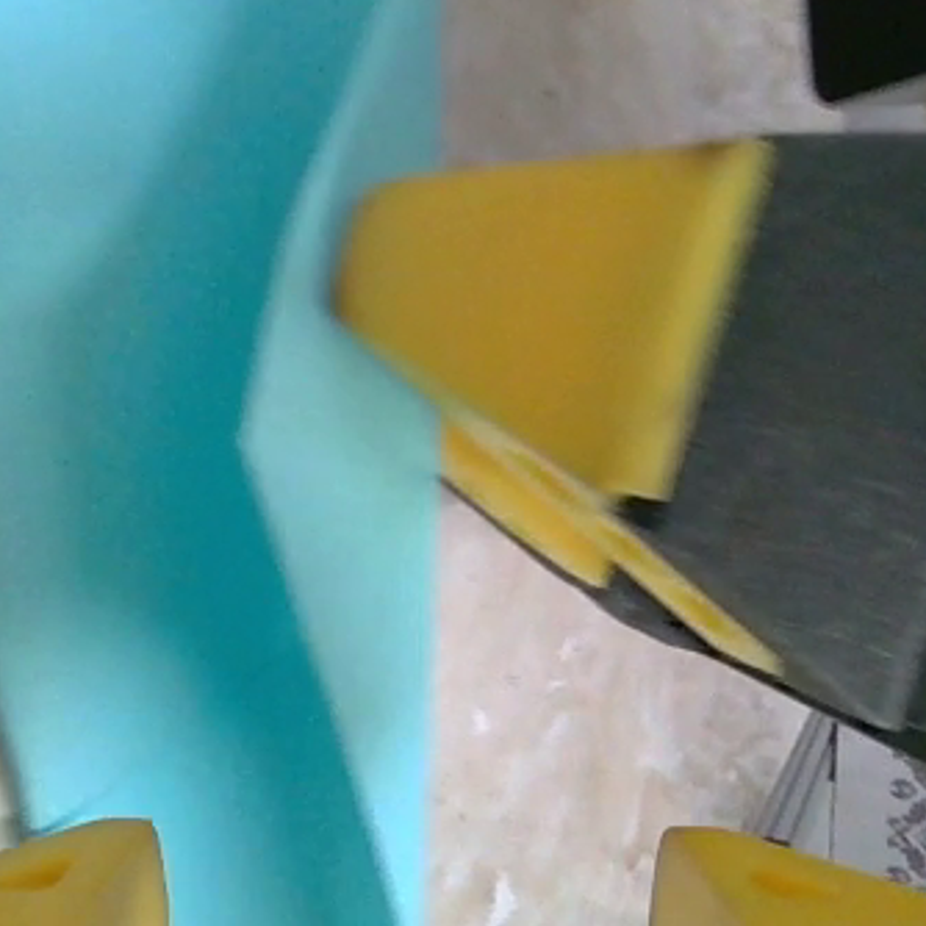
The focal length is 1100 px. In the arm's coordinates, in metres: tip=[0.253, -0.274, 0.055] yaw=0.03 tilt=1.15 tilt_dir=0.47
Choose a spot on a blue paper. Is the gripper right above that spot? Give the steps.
Blue paper: pixel (126, 42)
Spot straight below the gripper: (60, 803)
Error right in the image ≈ 0.009 m
Error up in the image ≈ 0.080 m
Image right, in the arm's axes = (cos(yaw), sin(yaw)) = (cos(0.03), sin(0.03)) = (1.000, 0.030)
Image up, in the arm's axes = (-sin(yaw), cos(yaw)) = (-0.030, 1.000)
Move = error right × image right + error up × image up = 0.009 × (1.000, 0.030) + 0.080 × (-0.030, 1.000) = (0.007, 0.080) m
Goal = tip + move = (0.253, -0.274) + (0.007, 0.080) = (0.260, -0.194) m
Length of the move = √(0.007² + 0.080²) = 0.080 m
Lined up (within 0.02 m)? 0.080 ≥ 0.02, so no
